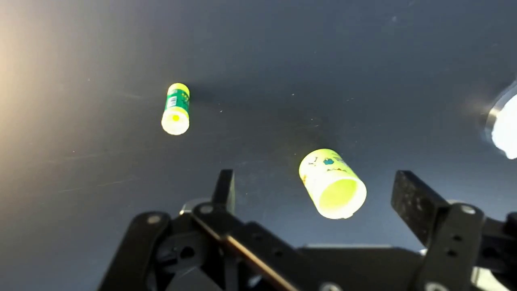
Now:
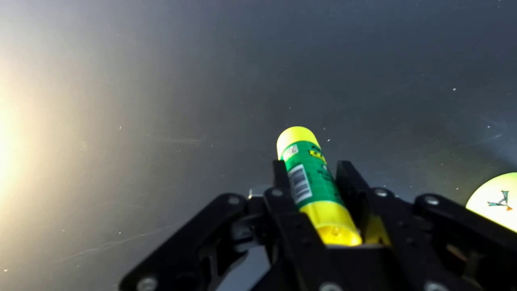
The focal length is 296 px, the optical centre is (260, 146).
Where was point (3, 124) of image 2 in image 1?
[7, 63]
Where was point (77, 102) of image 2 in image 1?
[64, 58]
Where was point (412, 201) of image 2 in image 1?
[269, 158]
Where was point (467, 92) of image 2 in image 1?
[300, 97]
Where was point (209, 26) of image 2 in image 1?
[157, 31]
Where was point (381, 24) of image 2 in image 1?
[255, 51]
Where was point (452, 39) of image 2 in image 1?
[292, 66]
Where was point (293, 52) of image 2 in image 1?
[205, 56]
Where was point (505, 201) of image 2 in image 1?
[314, 162]
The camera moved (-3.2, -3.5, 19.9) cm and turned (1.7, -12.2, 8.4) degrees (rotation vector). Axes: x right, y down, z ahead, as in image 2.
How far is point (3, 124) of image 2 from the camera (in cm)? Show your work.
In image 1: (7, 63)
Lens distortion: small
Corrected for the turn = (7, 63) rotated by (-1.7, 12.2, -8.4) degrees = (94, 111)
Shift in x = 94 − 3 = 91 px
Pixels from centre = 94 − 260 = -166 px
Depth = (focal length × move right − pixels from centre × move ahead) / shift = (296 × (-3.2) − (-166) × 19.9) / 91 = (-947.2 − (-3303.4)) / 91 = 2356.2 / 91 = 25.9 cm
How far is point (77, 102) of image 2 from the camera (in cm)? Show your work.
In image 1: (64, 58)
Lens distortion: small
Corrected for the turn = (64, 58) rotated by (-1.7, 12.2, -8.4) degrees = (137, 98)
Shift in x = 137 − 77 = 60 px
Pixels from centre = 137 − 260 = -123 px
Depth = (focal length × move right − pixels from centre × move ahead) / shift = (296 × (-3.2) − (-123) × 19.9) / 60 = (-947.2 − (-2447.7)) / 60 = 1500.5 / 60 = 25.0 cm
